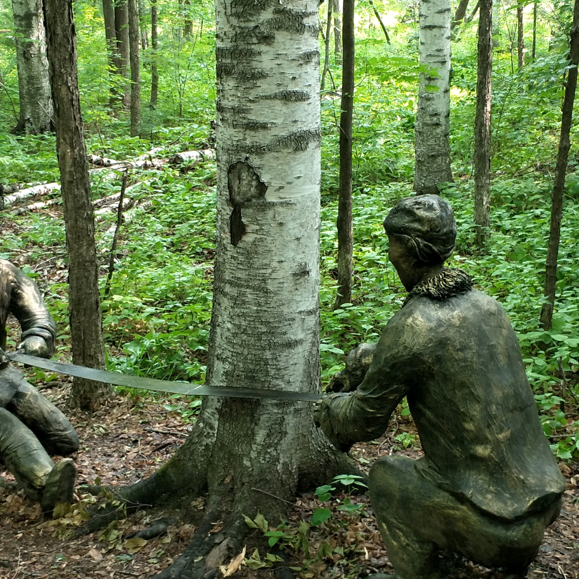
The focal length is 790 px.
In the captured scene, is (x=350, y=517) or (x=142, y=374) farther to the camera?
(x=142, y=374)

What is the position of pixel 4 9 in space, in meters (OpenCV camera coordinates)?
(-12.70, -12.39, 35.52)

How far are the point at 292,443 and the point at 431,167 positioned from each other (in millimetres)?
6755

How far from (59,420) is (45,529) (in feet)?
2.47

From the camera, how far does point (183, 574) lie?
367 cm

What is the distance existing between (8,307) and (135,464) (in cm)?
127

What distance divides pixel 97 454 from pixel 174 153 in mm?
9007

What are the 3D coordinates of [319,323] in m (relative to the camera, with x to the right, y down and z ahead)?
(0.15, 0.17, 3.93)

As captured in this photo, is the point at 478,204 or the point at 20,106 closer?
the point at 478,204

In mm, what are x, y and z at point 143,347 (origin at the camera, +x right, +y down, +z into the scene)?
(-1157, 465, 6211)

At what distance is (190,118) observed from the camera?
1782 centimetres

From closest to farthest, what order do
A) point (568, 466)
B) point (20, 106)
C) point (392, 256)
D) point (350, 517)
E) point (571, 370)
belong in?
1. point (392, 256)
2. point (350, 517)
3. point (568, 466)
4. point (571, 370)
5. point (20, 106)

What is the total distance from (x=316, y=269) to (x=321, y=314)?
82.7 inches

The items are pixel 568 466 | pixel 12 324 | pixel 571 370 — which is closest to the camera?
pixel 568 466

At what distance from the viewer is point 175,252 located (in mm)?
8897

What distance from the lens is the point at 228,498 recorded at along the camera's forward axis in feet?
12.7

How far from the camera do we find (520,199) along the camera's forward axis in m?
9.77

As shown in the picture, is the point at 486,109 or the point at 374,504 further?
the point at 486,109

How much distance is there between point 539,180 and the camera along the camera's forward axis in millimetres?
10515

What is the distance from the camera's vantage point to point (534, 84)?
8743 mm

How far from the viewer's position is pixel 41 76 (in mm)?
14887

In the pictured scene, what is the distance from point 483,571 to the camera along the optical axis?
3.43 meters

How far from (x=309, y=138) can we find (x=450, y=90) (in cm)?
893
